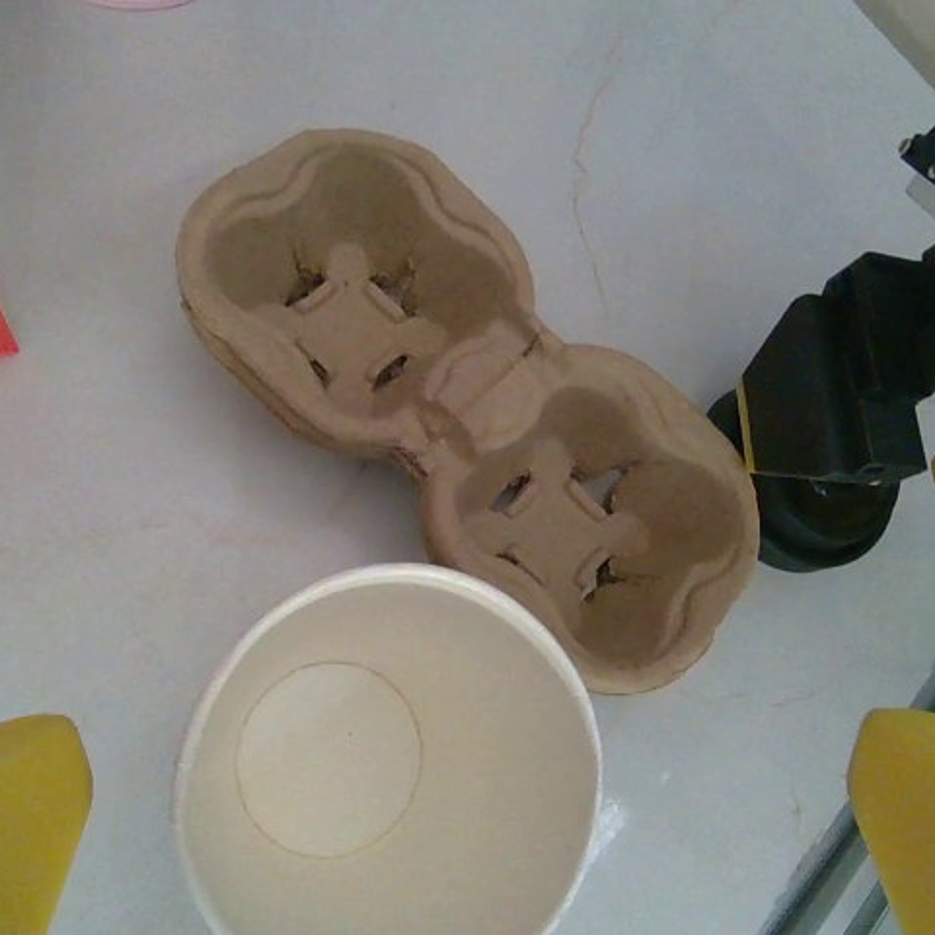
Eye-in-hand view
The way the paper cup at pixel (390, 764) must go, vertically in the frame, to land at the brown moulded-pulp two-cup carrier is up.
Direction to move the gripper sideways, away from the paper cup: right.
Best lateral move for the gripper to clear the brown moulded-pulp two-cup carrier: right.
